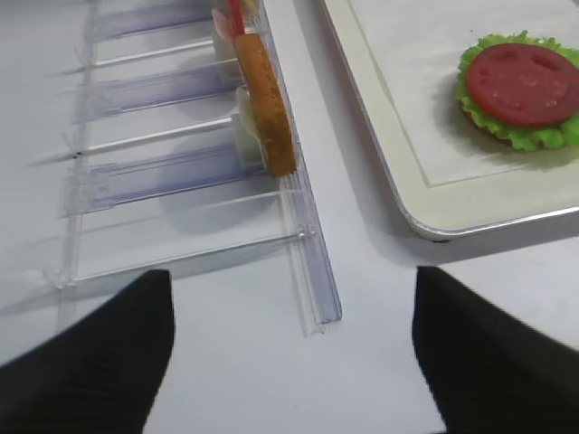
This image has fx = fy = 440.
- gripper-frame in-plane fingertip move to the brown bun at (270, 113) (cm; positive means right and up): -1, 2
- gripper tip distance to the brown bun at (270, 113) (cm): 16
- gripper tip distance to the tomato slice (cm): 30
